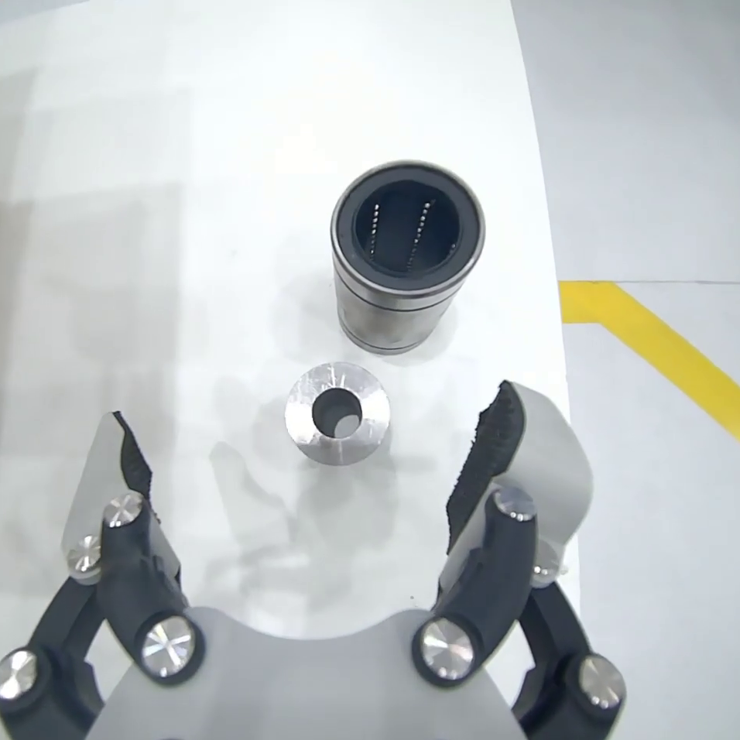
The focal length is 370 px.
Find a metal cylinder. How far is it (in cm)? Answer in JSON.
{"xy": [408, 228], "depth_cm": 14.4}
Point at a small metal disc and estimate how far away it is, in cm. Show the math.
Position in the image: (335, 407)
Opposite edges: (285, 413), (389, 413)
Size in the image = 389 - 285 = 104 px
Physical size ≈ 3.8 cm
Distance = focal length * physical size / size in the image = 370 * 3.8 / 104 = 13.5 cm
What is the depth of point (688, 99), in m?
0.823
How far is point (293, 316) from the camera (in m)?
0.191
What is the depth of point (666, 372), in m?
0.720
